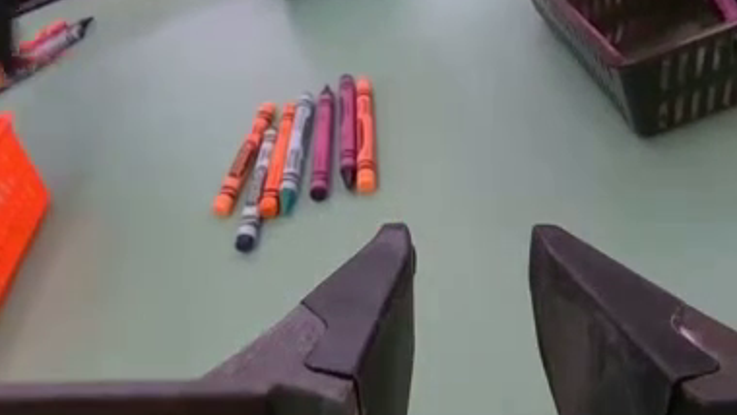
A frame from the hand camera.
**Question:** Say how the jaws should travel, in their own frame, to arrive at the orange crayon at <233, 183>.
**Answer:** Left: 0.101 m, down: 0.069 m and forward: 0.194 m.

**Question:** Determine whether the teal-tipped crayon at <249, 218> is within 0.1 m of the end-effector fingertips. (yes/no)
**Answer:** No.

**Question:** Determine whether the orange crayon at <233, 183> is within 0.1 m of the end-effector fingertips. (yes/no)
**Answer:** No.

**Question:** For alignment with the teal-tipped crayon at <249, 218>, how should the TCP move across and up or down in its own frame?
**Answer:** Left: 0.088 m and down: 0.076 m.

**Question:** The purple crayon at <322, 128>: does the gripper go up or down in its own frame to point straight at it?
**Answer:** Down.

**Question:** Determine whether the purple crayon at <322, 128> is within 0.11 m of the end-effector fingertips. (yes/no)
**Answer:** No.

